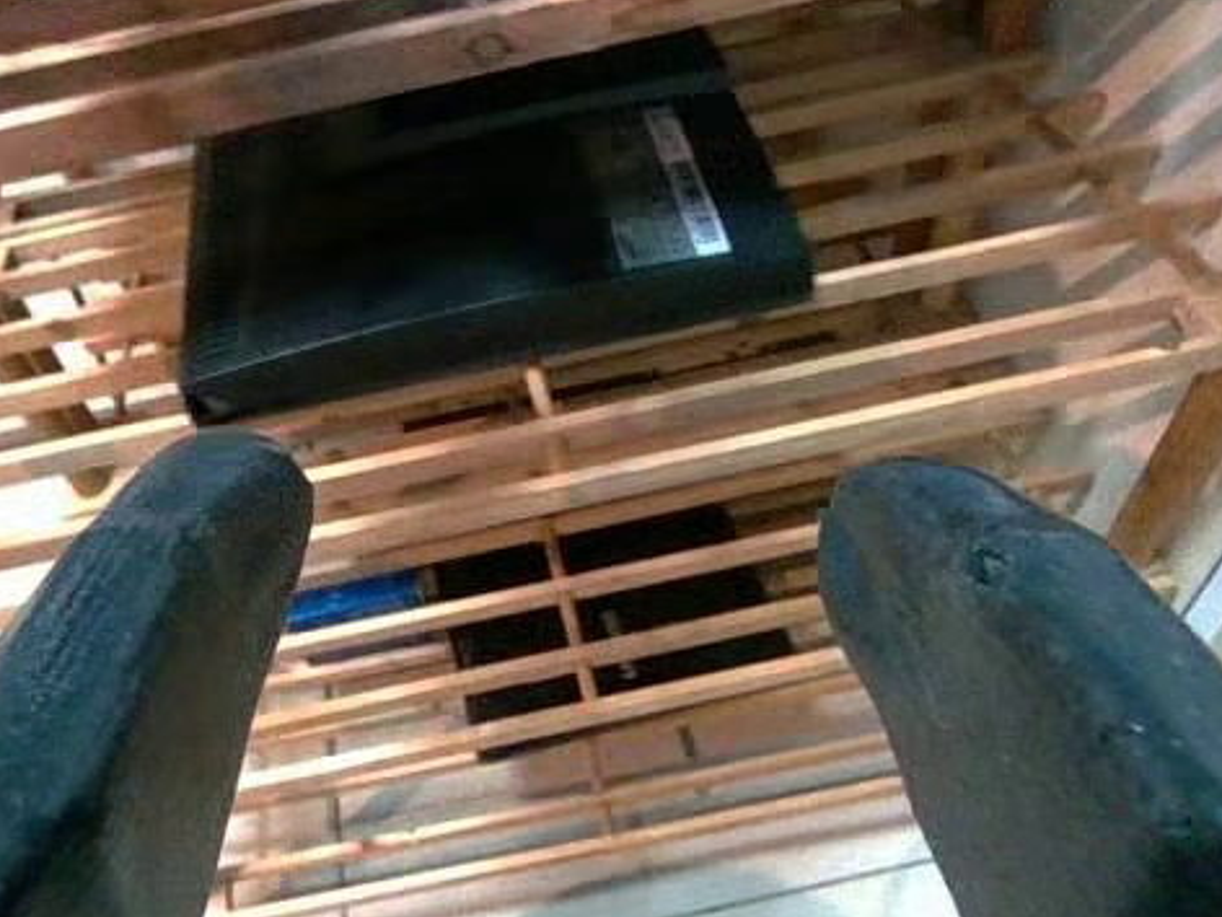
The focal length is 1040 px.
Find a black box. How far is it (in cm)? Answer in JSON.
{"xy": [576, 203], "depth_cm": 43.6}
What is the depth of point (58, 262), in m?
0.583
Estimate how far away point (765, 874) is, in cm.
74.4
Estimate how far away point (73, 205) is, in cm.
61.9
